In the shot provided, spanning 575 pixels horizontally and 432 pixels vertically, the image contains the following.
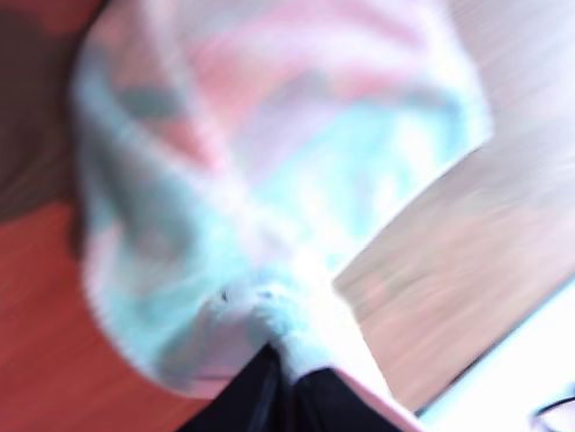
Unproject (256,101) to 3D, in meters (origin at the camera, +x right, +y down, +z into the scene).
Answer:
(-0.017, -0.062, 0.289)

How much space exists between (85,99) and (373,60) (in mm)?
175

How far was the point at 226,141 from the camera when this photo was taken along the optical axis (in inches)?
11.07

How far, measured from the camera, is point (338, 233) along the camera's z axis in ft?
1.081

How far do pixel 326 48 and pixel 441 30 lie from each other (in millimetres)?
95

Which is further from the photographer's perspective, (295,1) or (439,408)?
(439,408)

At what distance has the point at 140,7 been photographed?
24.9cm

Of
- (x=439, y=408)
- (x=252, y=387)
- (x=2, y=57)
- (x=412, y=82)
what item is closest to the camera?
(x=252, y=387)

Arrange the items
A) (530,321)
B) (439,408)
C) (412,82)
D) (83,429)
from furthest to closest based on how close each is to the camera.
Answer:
(530,321), (439,408), (412,82), (83,429)

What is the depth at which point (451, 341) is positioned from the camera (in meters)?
0.399

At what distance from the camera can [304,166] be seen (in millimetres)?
311

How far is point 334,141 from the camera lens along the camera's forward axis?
12.63 inches

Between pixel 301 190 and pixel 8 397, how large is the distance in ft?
0.606

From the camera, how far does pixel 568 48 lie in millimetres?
438

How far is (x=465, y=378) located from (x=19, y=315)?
0.328 metres

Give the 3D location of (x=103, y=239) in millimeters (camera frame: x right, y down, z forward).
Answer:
(-89, 11, 250)

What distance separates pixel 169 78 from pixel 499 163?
26.5 cm

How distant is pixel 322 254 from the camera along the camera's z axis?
1.063ft

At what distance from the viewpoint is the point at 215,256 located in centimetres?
27.8

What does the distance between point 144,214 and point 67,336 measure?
6.8cm

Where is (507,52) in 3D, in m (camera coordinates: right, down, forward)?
(0.160, -0.119, 0.397)

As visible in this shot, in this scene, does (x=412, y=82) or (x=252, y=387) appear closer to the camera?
(x=252, y=387)
